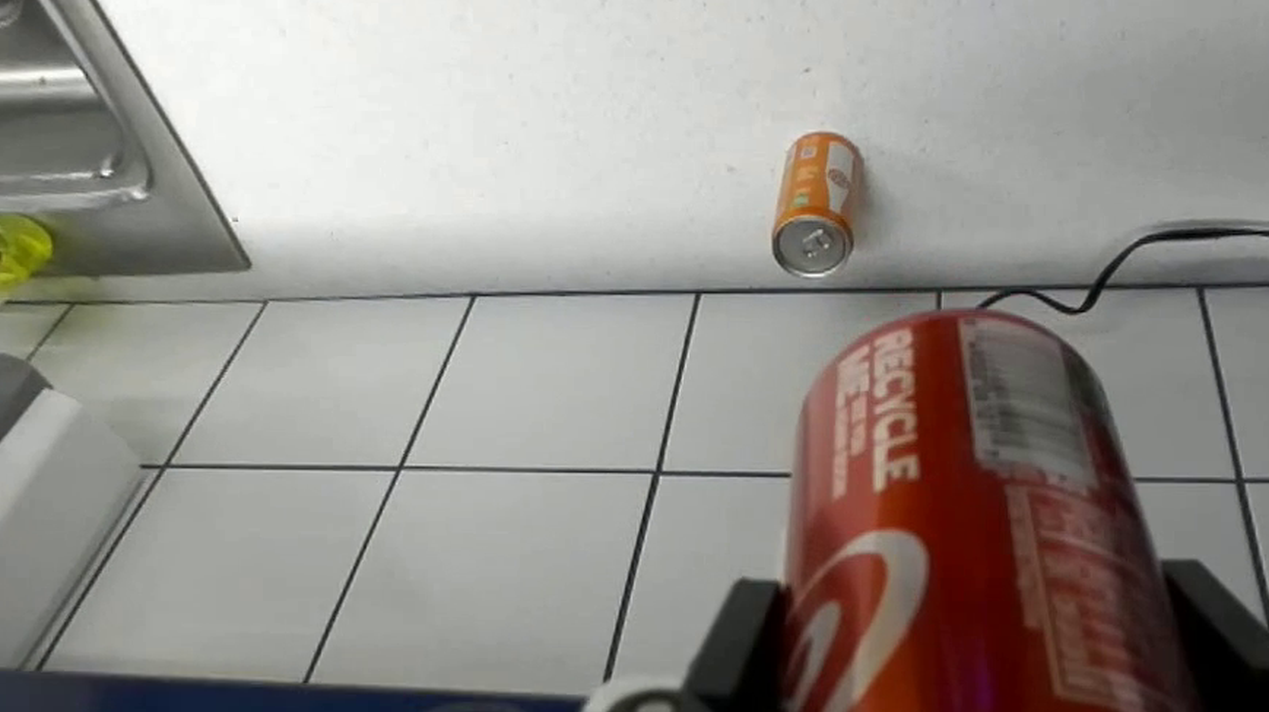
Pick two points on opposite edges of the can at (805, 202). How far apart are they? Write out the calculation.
Physical span ≈ 5.0 cm
Opposite edges: (778, 200), (849, 207)
Span in pixels = √((849 − 778)² + (207 − 200)²) = 71 px
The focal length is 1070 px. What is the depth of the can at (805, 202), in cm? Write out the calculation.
Depth = focal length × physical span ÷ span in pixels = 1070 × 5.0 ÷ 71 = 75.4 cm
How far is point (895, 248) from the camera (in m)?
0.85
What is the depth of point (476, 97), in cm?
78.8
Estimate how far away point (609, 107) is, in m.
0.78
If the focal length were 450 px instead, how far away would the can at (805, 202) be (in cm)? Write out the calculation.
Depth = focal length × physical span ÷ span in pixels = 450 × 5.0 ÷ 71 = 31.7 cm
